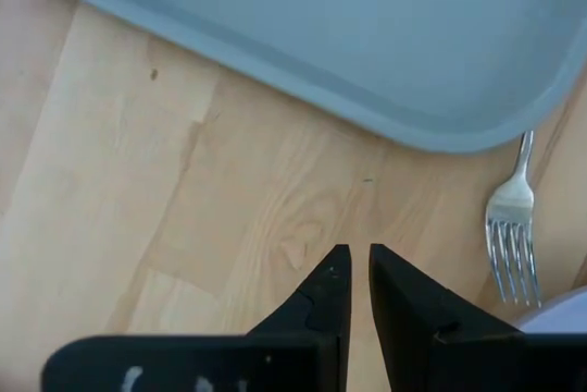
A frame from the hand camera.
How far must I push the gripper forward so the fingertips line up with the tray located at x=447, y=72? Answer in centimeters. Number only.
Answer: 11.1
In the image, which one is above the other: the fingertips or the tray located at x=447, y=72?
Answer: the tray located at x=447, y=72
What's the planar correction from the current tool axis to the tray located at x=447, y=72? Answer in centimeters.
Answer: right 5.6 and up 5.5
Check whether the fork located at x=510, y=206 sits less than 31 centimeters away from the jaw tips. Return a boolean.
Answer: true
